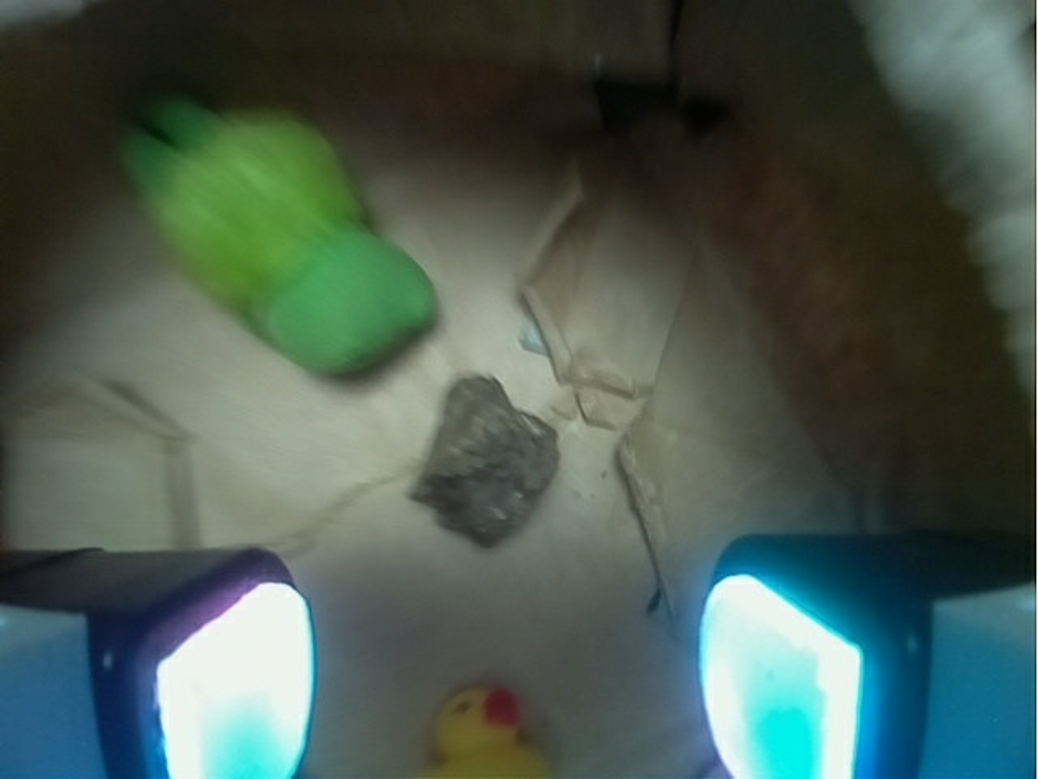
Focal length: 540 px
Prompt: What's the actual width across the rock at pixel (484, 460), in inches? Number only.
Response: 1.2

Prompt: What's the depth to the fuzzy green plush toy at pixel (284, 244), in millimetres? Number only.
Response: 109

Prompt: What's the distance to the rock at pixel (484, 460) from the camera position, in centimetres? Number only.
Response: 12.9

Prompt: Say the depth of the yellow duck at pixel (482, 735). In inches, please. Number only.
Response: 4.7

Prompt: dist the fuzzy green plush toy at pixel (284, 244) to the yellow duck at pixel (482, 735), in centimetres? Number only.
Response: 11.7

